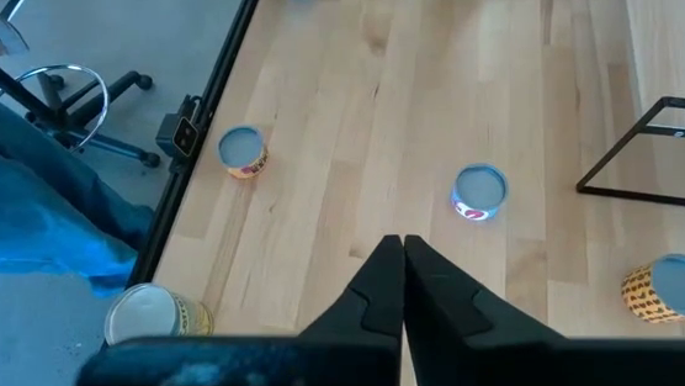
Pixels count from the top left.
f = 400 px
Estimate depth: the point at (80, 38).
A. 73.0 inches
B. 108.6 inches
A. 73.0 inches
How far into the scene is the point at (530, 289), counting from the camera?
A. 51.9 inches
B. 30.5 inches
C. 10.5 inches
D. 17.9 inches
D. 17.9 inches
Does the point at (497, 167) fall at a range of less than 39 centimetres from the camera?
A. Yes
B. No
B. No
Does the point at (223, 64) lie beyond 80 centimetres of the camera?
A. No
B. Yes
A. No
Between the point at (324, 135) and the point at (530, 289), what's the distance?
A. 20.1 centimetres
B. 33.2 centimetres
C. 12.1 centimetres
B. 33.2 centimetres
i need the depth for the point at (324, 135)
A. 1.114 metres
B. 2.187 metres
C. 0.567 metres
C. 0.567 metres
